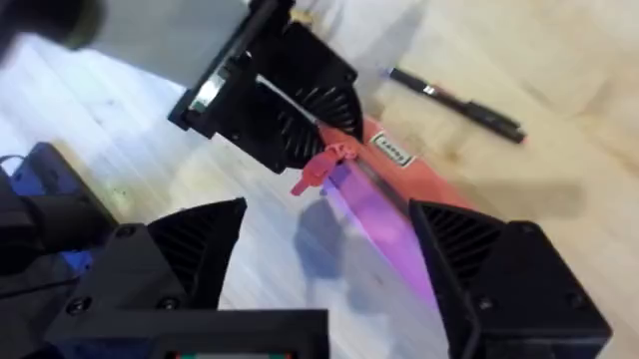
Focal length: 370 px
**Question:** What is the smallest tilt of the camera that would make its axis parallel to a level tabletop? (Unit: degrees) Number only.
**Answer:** 76

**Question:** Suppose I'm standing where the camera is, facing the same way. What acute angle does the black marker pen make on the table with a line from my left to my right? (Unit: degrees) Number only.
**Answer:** 30

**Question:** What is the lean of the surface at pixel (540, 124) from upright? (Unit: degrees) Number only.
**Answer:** 90

